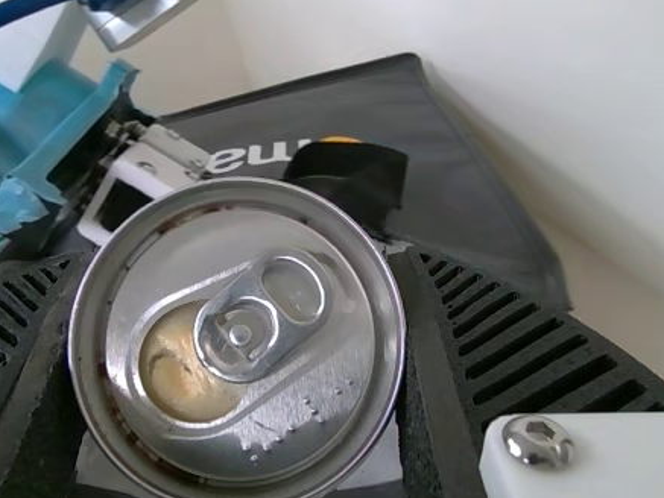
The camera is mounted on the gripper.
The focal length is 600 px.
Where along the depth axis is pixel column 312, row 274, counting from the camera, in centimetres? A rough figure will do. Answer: Roughly 10 centimetres from the viewpoint.
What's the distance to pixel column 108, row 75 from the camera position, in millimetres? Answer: That's 239 millimetres.
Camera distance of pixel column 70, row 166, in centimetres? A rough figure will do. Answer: It's 22 centimetres away.
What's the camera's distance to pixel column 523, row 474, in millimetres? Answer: 63 millimetres.
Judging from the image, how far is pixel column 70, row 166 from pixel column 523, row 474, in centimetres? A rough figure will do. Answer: It's about 20 centimetres.
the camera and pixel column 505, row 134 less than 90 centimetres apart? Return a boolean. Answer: True
